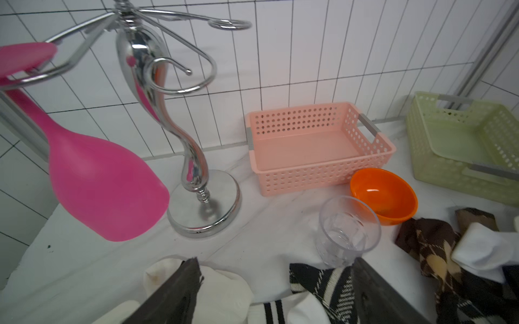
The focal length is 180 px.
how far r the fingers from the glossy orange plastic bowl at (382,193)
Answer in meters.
0.352 m.
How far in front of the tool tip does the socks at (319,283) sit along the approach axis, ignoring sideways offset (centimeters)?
9.0 cm.
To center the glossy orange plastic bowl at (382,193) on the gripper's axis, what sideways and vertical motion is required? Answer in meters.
Right 0.228 m, then down 0.127 m.
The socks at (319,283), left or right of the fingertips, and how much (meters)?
Right 0.071 m.
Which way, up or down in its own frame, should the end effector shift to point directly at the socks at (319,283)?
Down.
